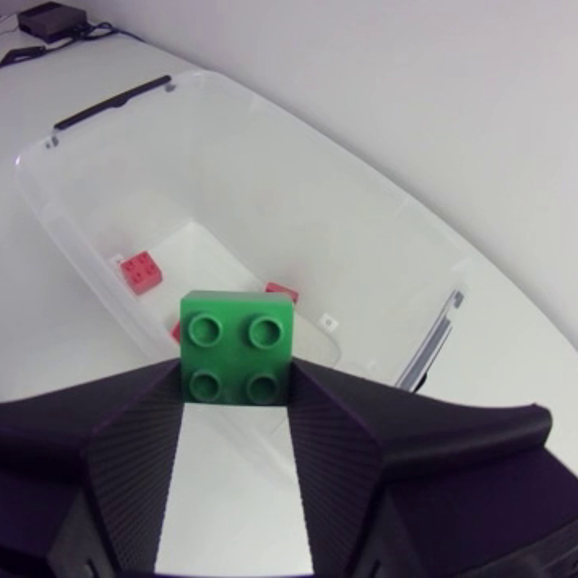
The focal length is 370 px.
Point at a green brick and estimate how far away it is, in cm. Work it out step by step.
Position in the image: (240, 347)
Endpoints: (180, 348), (293, 348)
Apparent size = 293 - 180 = 113 px
Physical size: about 3.0 cm
Distance = focal length * physical size / apparent size = 370 * 3.0 / 113 = 9.8 cm
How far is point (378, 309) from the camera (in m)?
0.291
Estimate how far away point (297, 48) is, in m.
0.481
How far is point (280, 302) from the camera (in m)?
0.094
